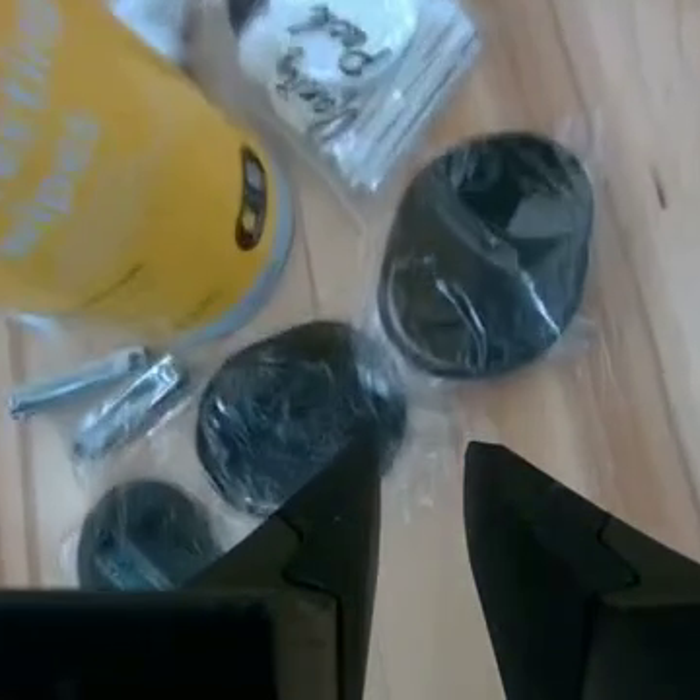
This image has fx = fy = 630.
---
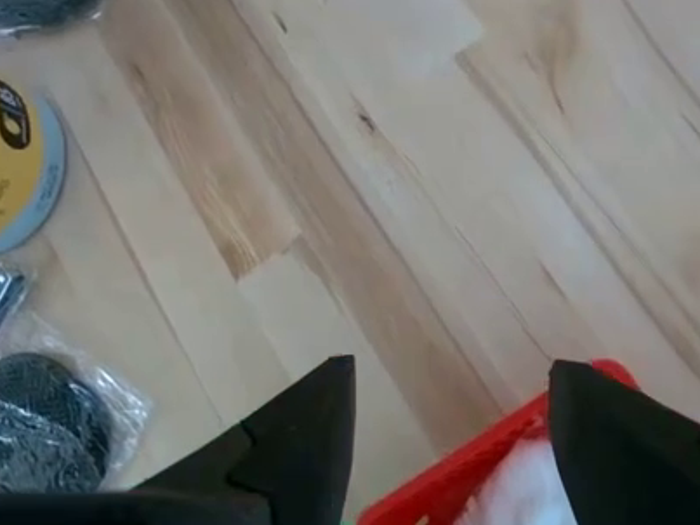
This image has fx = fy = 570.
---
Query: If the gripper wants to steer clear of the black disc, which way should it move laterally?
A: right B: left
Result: A
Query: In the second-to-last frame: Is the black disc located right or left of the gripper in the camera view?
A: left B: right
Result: B
